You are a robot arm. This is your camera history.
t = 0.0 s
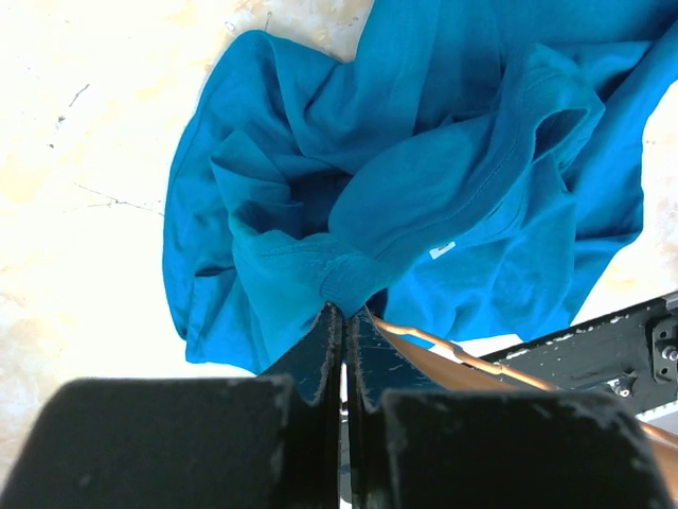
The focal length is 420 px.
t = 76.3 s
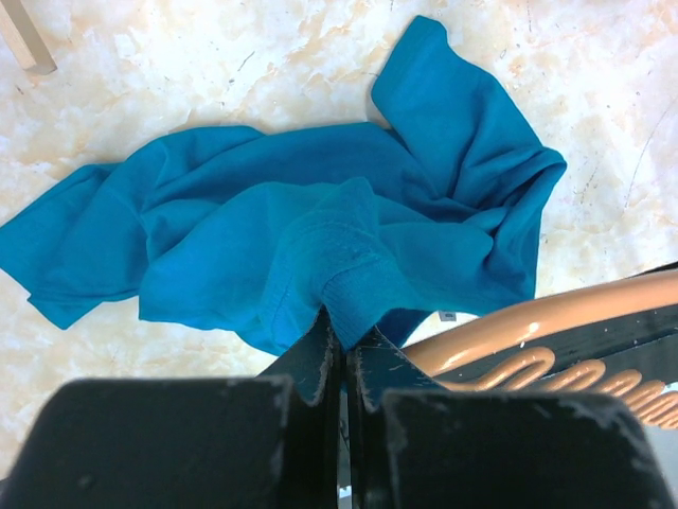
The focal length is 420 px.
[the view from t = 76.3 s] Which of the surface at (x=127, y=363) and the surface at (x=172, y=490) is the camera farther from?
the surface at (x=127, y=363)
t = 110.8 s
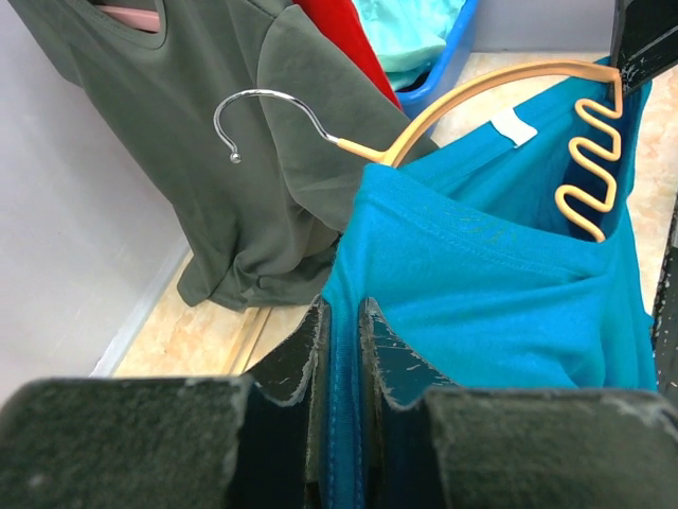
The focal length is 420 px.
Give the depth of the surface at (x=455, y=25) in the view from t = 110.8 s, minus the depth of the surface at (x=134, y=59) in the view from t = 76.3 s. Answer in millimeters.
301 mm
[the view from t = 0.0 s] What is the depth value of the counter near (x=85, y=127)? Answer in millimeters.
258 mm
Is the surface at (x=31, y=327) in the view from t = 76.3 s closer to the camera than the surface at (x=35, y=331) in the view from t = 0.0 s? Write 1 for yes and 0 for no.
0
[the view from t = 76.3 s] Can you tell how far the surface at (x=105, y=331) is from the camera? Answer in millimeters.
373 mm
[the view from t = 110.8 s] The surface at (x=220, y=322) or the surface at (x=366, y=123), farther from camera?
the surface at (x=220, y=322)
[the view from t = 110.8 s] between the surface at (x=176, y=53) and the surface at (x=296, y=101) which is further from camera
the surface at (x=176, y=53)
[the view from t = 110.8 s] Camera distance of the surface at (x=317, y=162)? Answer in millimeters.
323 mm
